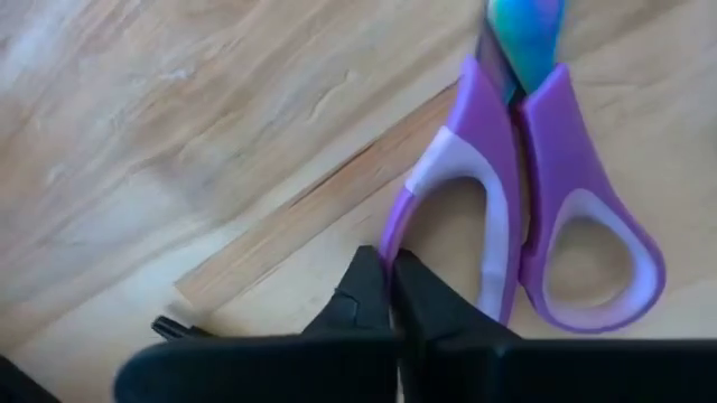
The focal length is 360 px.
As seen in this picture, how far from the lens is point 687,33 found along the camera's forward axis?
0.074 metres

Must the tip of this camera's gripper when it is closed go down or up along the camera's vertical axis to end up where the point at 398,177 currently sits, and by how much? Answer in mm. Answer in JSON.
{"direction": "up", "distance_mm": 25}

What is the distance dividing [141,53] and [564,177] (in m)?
0.101

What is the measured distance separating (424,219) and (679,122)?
0.058 meters

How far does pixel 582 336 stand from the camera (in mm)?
97

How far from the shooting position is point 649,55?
0.240ft

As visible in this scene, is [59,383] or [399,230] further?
[59,383]

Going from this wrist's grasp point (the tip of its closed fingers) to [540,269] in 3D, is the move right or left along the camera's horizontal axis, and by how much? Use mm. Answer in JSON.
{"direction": "right", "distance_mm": 33}

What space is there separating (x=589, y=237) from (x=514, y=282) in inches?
0.82

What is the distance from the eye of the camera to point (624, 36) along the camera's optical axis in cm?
7.2

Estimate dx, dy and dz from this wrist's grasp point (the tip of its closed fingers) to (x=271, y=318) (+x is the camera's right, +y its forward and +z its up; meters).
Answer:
(-0.037, 0.001, -0.016)

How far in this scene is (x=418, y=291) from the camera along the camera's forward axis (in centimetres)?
7.7

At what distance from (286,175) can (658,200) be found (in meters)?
0.088

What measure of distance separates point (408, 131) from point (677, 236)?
7.1 cm

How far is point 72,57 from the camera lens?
86 millimetres

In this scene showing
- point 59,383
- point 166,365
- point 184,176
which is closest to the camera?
point 166,365

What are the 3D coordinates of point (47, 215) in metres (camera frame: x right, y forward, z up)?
(-0.089, 0.102, -0.003)

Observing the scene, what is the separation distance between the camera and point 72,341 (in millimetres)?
118

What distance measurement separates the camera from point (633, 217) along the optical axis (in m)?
0.084

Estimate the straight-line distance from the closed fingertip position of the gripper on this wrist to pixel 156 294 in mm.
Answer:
73

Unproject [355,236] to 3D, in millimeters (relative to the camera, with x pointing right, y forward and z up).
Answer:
(-1, 97, -9)

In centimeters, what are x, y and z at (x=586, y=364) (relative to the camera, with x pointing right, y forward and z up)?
(2.2, 3.5, -1.6)

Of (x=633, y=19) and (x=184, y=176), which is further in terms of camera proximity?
(x=184, y=176)

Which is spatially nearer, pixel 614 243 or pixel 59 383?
pixel 614 243

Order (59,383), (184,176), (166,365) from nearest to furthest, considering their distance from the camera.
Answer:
(166,365) → (184,176) → (59,383)

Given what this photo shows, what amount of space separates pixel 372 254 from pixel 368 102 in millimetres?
39

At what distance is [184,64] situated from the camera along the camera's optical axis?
0.085 metres
